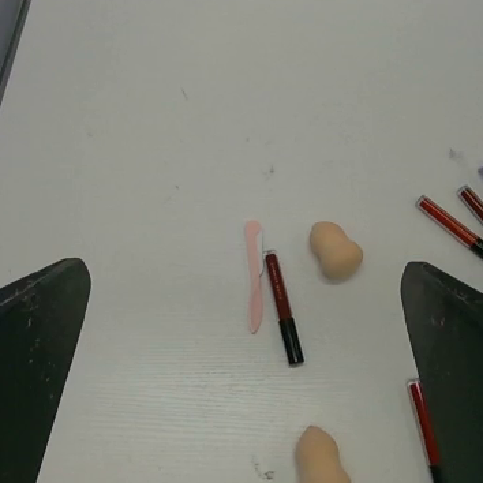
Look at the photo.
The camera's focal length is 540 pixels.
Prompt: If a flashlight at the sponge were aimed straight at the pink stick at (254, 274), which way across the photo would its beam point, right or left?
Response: Left

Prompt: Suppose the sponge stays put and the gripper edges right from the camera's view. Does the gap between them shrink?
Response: Yes

